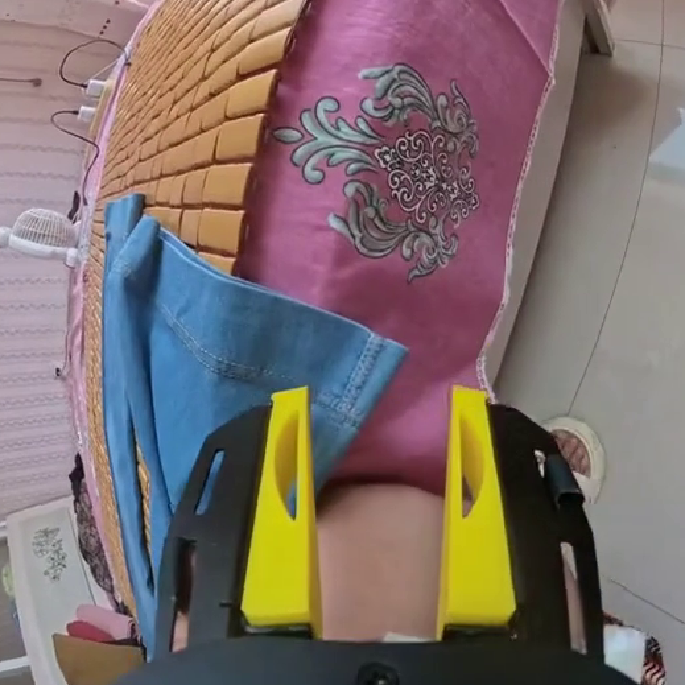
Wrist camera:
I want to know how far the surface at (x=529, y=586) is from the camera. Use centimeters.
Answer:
It's roughly 5.3 cm from the lens.
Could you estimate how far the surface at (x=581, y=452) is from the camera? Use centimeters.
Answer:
Its depth is about 44.2 cm.
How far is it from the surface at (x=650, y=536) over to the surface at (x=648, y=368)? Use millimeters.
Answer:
Just about 255 mm.
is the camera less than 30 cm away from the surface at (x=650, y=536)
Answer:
No
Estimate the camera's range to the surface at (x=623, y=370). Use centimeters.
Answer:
43.6 cm from the camera.
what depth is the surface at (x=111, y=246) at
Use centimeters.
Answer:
I'd say 44.4 cm.
